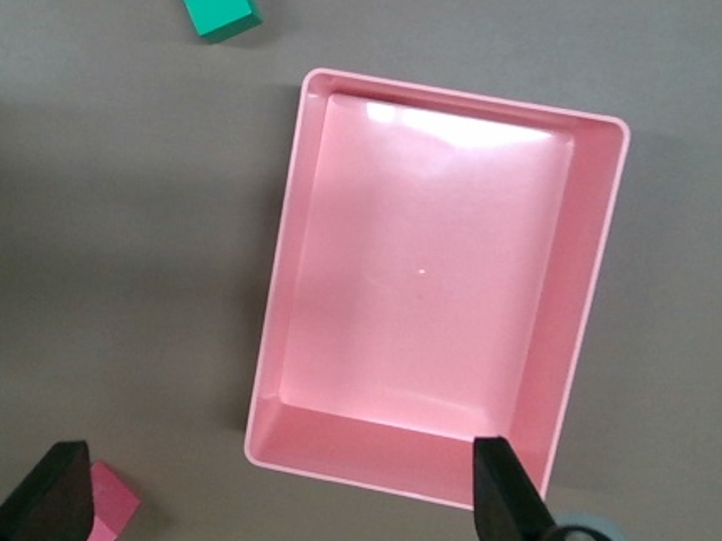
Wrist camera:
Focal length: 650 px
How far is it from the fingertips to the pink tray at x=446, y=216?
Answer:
The pink tray at x=446, y=216 is 43.8 cm away.
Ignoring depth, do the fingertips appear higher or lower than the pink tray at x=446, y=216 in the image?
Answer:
The fingertips are lower in the image.
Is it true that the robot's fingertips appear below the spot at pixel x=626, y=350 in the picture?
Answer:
Yes.
